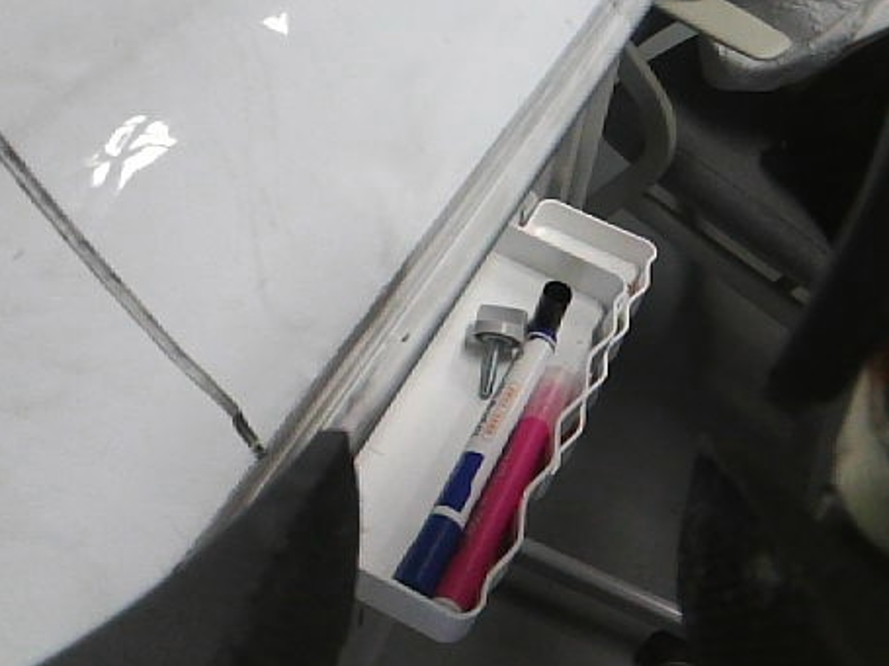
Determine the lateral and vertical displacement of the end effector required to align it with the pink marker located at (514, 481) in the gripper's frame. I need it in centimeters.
Left 0.3 cm / down 17.9 cm.
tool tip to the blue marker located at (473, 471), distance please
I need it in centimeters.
~31.3 cm.
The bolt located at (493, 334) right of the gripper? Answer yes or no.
No.
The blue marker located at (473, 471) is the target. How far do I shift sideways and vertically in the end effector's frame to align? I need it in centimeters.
Left 2.1 cm / down 17.5 cm.
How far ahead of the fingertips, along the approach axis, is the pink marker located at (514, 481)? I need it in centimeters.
~25.8 cm.
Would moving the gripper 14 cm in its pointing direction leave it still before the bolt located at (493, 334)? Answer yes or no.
Yes.
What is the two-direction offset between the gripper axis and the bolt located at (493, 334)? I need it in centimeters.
Left 1.4 cm / down 14.3 cm.
